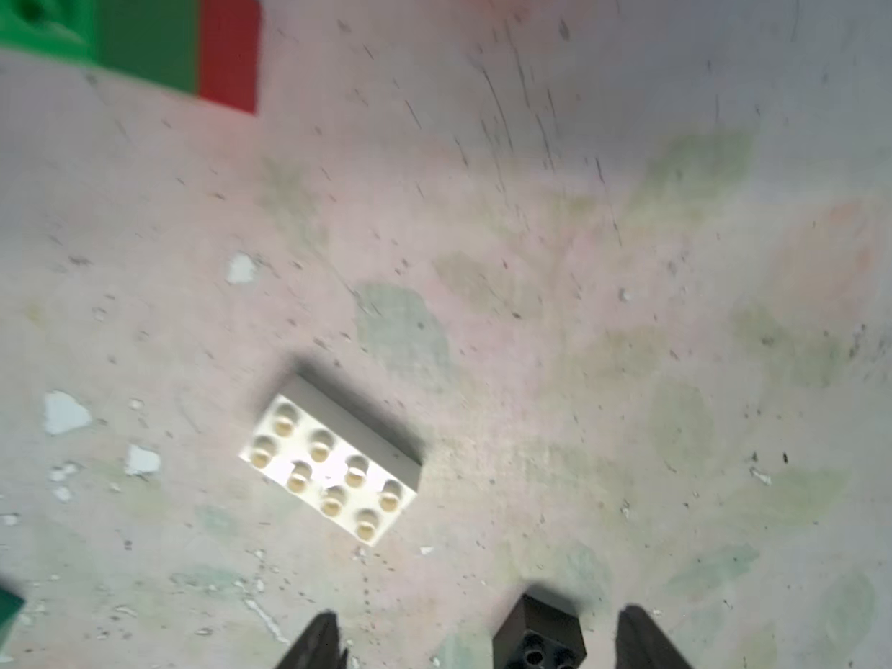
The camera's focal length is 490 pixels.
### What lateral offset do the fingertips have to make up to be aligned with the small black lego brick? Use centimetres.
3.1 centimetres right

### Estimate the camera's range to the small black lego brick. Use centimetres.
about 21.5 centimetres

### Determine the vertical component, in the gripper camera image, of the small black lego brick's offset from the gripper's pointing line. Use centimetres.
11.8 centimetres down

